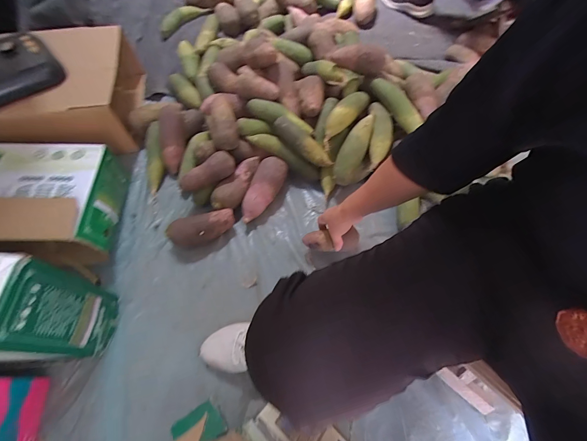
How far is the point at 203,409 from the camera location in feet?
1.913

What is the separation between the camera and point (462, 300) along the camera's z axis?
0.319 m

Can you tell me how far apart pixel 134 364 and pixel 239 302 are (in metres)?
0.243

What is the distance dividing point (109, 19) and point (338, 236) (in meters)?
1.352

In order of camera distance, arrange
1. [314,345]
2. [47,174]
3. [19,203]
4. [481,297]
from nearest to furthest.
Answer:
1. [314,345]
2. [481,297]
3. [19,203]
4. [47,174]

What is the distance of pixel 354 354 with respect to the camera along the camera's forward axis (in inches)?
9.94

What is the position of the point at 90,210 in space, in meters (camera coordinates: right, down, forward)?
(-0.456, -0.023, 0.661)

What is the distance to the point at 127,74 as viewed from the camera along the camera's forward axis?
1.004m

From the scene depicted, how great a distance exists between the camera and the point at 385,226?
774mm

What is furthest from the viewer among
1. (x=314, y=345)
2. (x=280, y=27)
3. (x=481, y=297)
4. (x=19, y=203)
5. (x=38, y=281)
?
(x=280, y=27)

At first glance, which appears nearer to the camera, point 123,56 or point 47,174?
point 47,174

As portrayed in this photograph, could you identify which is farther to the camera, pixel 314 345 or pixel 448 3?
pixel 448 3

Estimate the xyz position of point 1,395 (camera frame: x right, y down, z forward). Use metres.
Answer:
(-0.494, 0.295, 0.497)

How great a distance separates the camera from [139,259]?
72.1 centimetres

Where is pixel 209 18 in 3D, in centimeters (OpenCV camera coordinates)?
(-34.2, -81.6, 119.3)

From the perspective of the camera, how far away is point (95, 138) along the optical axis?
2.793 feet

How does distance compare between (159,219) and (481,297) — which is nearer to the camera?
(481,297)

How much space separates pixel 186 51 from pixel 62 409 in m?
1.070

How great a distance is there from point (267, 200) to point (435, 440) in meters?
0.605

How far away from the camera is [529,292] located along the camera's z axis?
0.961ft

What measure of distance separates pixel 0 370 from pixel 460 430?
832 millimetres

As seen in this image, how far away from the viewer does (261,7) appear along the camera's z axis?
1.137 meters

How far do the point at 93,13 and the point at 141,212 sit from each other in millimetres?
994
